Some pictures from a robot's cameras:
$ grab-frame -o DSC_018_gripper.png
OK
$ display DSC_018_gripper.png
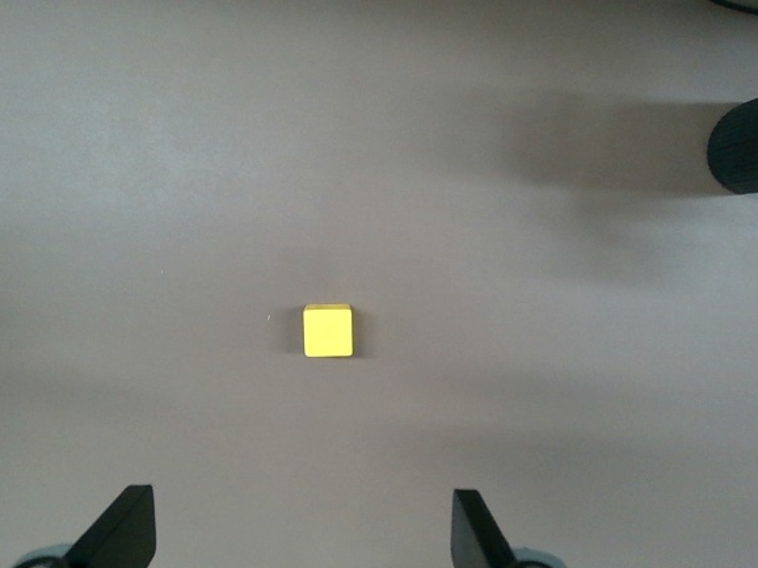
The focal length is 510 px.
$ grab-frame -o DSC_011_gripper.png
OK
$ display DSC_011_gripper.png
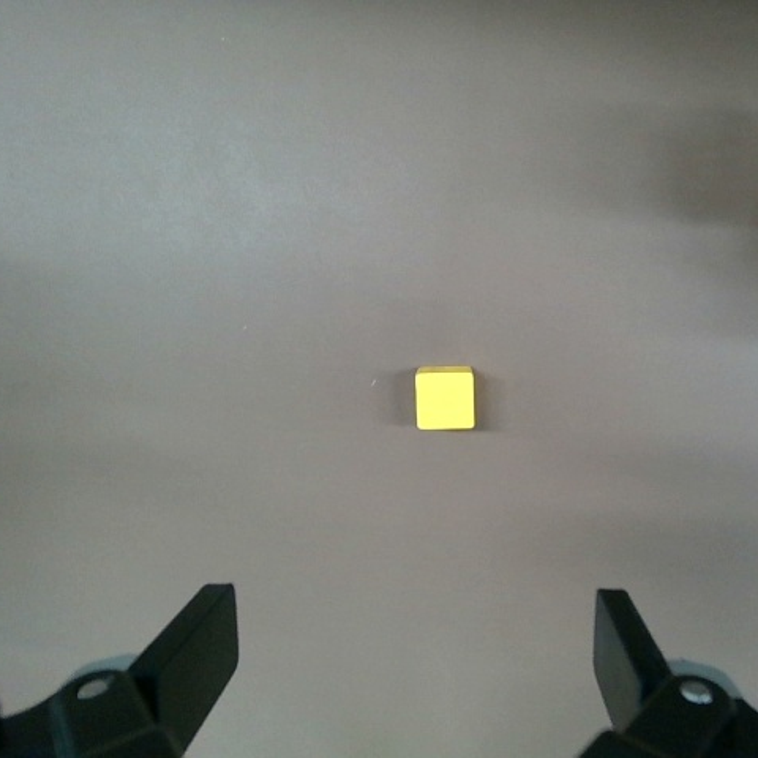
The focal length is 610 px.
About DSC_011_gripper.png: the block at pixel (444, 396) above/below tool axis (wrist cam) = Up by 4 millimetres
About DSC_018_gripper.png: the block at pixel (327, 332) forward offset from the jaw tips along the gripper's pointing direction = 368 millimetres
